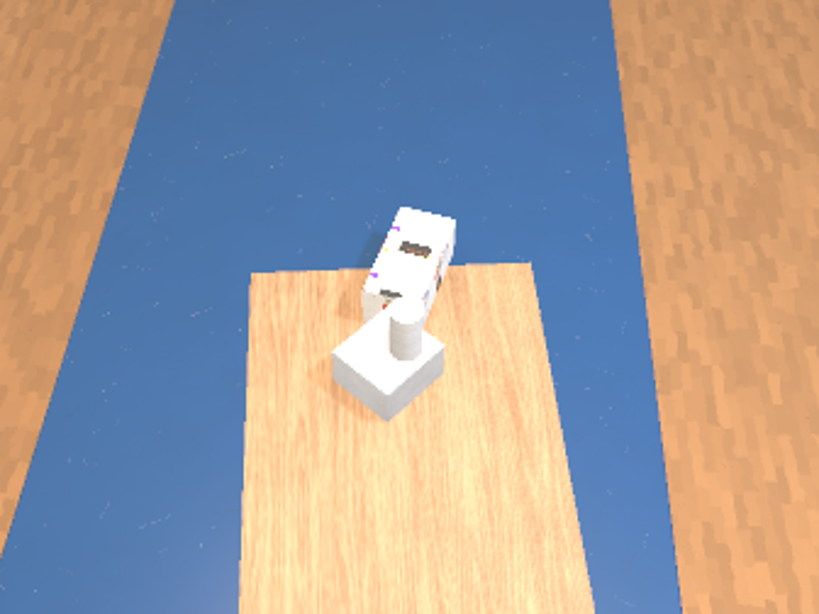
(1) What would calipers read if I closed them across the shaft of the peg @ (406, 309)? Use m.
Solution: About 0.030 m.
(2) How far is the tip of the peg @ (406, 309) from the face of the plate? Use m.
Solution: About 0.056 m.
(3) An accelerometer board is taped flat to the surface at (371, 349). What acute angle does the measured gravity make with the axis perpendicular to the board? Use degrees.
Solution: About 0 deg.
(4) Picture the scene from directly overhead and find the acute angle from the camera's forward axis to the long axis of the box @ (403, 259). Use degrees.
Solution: About 17 deg.
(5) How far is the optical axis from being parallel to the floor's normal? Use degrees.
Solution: About 39 deg.
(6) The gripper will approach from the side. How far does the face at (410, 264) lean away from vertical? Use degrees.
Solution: About 90 deg.
